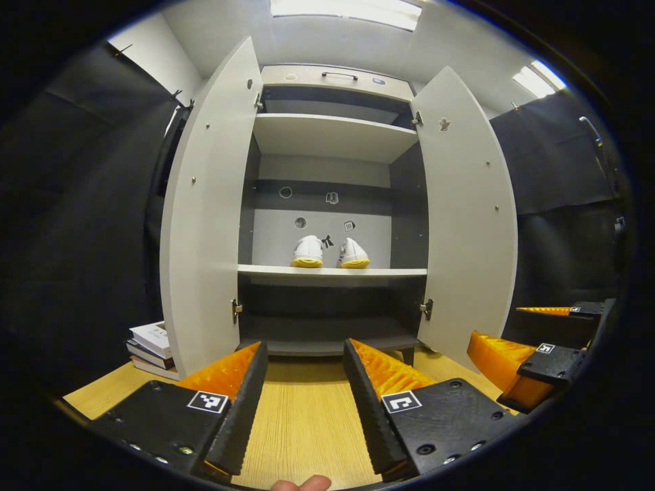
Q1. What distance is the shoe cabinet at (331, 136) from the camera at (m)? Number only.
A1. 0.608

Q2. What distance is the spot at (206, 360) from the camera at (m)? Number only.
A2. 0.273

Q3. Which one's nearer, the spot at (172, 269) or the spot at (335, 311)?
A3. spot at (172, 269)

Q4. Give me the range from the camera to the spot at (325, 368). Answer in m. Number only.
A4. 0.546

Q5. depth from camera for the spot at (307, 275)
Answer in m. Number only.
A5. 0.518

